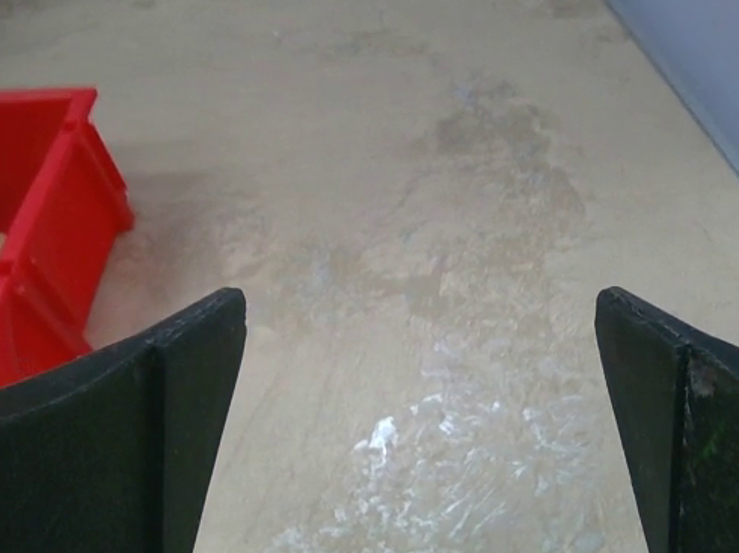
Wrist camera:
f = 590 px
Measured at the fingertips, my distance to the red bin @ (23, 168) is 12 inches.
